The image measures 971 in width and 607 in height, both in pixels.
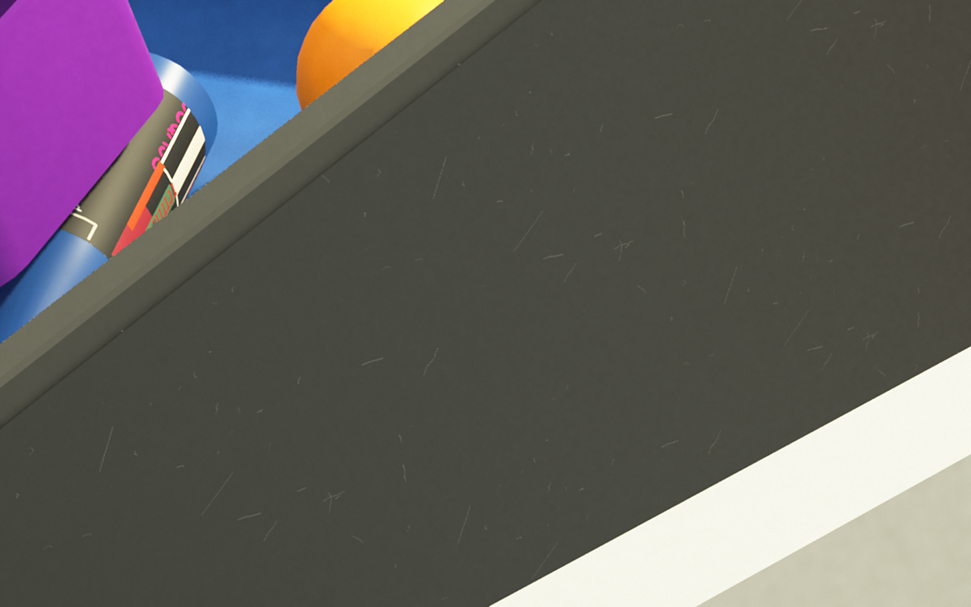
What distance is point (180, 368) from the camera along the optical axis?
699mm

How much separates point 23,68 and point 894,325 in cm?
47.8

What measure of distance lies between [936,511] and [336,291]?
0.144 metres

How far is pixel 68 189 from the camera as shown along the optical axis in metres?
1.349

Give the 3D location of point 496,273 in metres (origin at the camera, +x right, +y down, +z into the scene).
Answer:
(0.002, -0.006, 0.775)

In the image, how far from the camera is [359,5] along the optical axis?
4.689ft

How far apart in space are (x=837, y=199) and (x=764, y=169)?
0.132ft

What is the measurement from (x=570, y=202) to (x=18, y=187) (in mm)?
565

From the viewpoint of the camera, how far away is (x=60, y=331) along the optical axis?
668 mm

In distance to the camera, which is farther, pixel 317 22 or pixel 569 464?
pixel 317 22

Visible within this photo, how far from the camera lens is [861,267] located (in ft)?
2.981

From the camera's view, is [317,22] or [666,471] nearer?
[666,471]

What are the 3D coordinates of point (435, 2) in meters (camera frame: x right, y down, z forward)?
(-0.019, -0.112, 1.431)

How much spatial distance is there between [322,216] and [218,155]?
2.545 ft

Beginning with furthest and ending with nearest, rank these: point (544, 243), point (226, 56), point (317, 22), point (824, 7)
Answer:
point (226, 56) > point (317, 22) > point (824, 7) > point (544, 243)

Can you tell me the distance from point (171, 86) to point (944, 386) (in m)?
0.820

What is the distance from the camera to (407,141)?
0.729 m

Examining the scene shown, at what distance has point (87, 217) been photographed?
1.378m

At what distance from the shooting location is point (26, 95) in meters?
1.330

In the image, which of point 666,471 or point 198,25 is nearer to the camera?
point 666,471

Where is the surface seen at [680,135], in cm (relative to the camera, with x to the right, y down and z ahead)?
(4.1, -3.5, 81.3)

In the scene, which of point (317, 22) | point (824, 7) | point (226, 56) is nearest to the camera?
point (824, 7)

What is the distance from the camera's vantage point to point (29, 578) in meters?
0.687
